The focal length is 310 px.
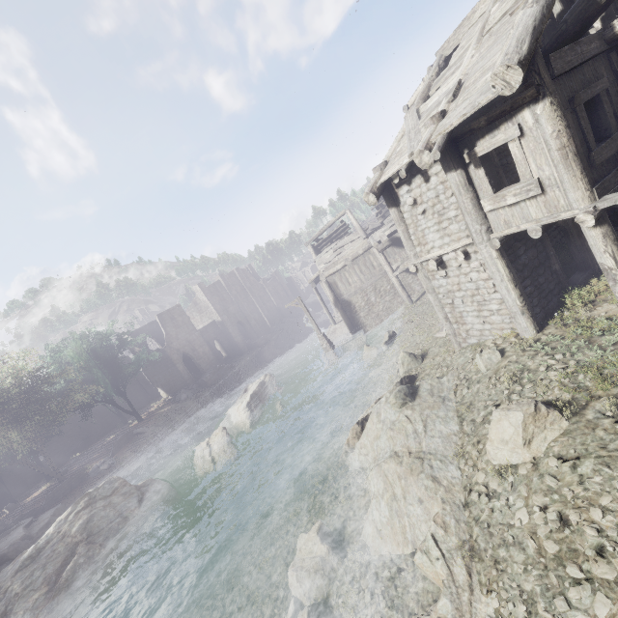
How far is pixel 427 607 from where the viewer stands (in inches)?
204

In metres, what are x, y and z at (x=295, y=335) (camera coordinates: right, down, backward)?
(-1.95, 3.98, -46.28)

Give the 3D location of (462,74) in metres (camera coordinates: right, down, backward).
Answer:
(3.98, -6.09, -8.03)

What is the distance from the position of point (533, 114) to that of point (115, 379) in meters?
38.9

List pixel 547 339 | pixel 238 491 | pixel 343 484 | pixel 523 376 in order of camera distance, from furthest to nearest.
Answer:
pixel 238 491 → pixel 343 484 → pixel 547 339 → pixel 523 376

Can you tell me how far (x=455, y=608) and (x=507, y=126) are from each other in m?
8.98

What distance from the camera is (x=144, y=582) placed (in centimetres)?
1176

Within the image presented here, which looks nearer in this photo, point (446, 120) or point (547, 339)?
point (446, 120)

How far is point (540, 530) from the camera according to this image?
4504 millimetres

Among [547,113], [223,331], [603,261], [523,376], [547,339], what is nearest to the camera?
[547,113]

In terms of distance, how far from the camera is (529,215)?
284 inches

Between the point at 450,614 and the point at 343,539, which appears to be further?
the point at 343,539

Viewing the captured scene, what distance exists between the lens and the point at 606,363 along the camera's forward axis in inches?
242

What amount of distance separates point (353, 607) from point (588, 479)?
5.08 m

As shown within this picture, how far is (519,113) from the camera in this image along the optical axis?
6.38 meters

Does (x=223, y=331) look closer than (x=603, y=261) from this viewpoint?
No

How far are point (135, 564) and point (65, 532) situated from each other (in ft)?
11.6

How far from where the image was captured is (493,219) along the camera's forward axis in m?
7.95

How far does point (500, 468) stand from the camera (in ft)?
19.0

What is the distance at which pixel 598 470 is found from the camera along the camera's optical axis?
4500 mm

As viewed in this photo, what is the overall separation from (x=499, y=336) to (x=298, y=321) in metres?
48.1

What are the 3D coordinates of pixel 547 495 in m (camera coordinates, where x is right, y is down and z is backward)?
(3.71, 2.90, -4.80)

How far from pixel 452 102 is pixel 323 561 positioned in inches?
463
